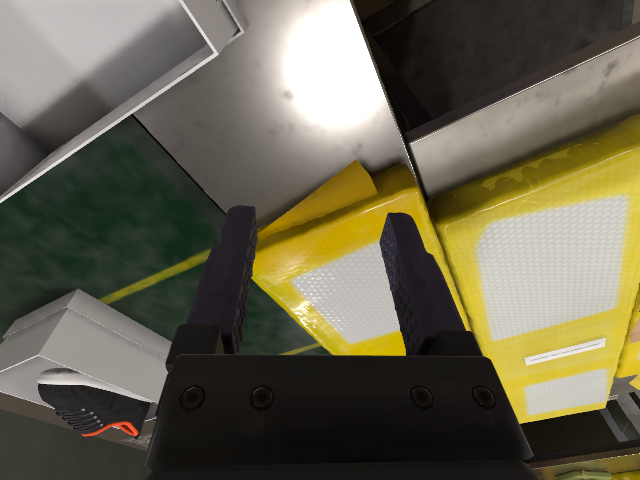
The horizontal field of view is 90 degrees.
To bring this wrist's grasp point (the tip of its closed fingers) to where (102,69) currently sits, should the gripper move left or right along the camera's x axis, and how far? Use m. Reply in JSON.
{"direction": "left", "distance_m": 0.213}

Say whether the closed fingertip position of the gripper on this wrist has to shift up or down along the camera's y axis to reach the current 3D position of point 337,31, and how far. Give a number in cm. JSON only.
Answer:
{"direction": "up", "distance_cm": 19.2}

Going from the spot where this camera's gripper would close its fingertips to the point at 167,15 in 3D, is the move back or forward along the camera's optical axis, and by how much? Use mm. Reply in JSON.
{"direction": "forward", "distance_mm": 157}

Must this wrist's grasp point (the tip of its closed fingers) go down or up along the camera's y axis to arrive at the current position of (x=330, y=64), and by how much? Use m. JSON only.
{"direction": "up", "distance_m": 0.171}

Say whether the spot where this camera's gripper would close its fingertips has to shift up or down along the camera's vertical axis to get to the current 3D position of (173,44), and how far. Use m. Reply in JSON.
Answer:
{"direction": "up", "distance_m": 0.178}

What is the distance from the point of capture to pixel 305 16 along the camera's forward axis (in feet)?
0.973

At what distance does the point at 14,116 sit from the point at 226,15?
10.51 inches

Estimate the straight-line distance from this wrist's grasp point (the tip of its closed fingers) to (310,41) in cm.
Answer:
25.9

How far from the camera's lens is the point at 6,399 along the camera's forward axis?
2.724ft

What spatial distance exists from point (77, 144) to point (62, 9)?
124 millimetres

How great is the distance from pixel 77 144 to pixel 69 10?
4.85 inches

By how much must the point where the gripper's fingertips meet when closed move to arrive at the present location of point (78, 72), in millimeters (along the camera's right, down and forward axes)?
(-237, -158, 185)

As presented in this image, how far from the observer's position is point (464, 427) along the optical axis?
6.1 cm

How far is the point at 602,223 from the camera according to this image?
0.412 meters

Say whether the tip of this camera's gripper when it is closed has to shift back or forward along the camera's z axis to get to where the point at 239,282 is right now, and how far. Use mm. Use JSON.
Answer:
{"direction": "back", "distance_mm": 35}

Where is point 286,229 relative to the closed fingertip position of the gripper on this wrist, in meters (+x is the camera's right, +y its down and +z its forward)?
(-0.045, -0.008, 0.295)

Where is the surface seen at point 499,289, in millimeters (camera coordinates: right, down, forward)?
(278, 77, 499)

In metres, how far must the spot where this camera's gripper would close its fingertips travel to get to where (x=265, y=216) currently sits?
0.334

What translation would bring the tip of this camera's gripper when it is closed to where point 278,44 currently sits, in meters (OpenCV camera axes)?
(-0.040, -0.183, 0.181)

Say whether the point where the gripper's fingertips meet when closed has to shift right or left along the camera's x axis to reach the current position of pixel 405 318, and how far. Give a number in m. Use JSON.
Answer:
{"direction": "right", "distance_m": 0.027}
